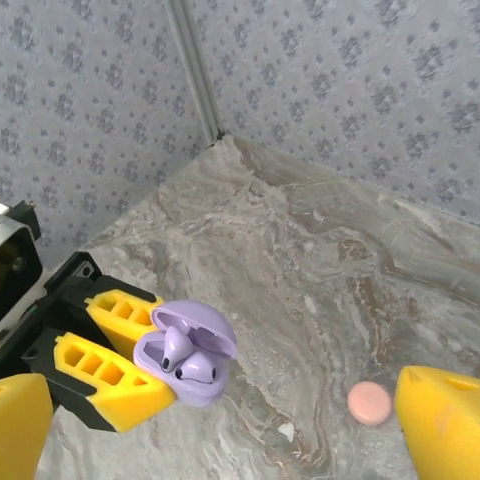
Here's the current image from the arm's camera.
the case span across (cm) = 4.1
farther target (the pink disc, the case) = pink disc
